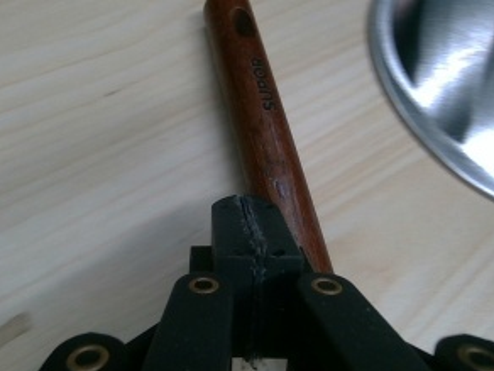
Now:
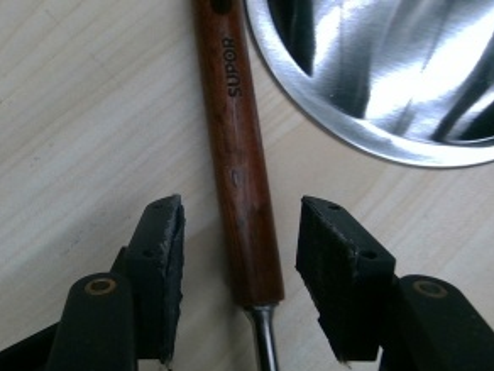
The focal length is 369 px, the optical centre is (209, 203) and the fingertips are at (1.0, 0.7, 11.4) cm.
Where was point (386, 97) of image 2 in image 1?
[493, 145]
